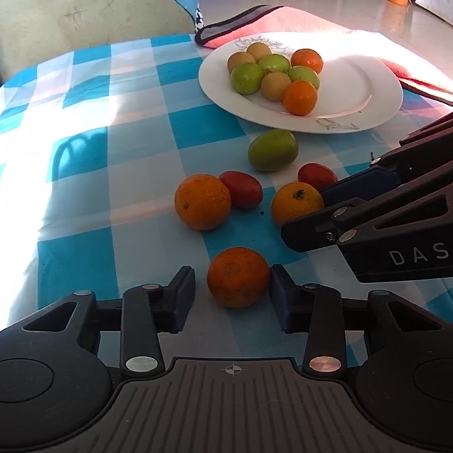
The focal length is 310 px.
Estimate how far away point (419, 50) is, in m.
1.228
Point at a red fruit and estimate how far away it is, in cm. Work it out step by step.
Pixel: (246, 192)
Edges: (234, 171), (252, 207)
Apparent span = sqrt((252 - 234)**2 + (207 - 171)**2) = 40 px
Physical span ~ 2.6 cm
Distance = focal length * physical span / apparent span = 310 * 2.6 / 40 = 20.1 cm
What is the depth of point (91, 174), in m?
0.223
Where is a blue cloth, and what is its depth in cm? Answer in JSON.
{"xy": [81, 153], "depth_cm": 24.0}
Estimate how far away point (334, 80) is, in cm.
29.7
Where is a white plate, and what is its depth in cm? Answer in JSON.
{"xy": [360, 94], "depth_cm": 27.7}
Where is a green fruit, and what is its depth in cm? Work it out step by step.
Pixel: (274, 149)
Edges: (250, 162), (294, 139)
Apparent span = sqrt((294 - 250)**2 + (162 - 139)**2) = 50 px
Physical span ~ 3.5 cm
Distance = focal length * physical span / apparent span = 310 * 3.5 / 50 = 21.7 cm
